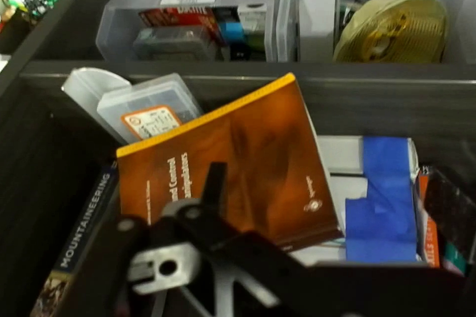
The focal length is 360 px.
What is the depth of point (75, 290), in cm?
8.2
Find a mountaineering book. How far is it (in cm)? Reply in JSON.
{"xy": [85, 222], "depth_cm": 49.5}
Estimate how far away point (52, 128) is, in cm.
48.1
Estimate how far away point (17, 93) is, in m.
0.42
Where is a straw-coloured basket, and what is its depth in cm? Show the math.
Pixel: (414, 34)
Opposite edges: (345, 27), (446, 28)
Apparent span = √((446 − 345)² + (28 − 27)²) = 101 px
Real span ≈ 14.9 cm
Distance from the camera = focal length × real span ÷ apparent span = 360 × 14.9 ÷ 101 = 53.1 cm
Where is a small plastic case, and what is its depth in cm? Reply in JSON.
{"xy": [156, 103], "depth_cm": 38.7}
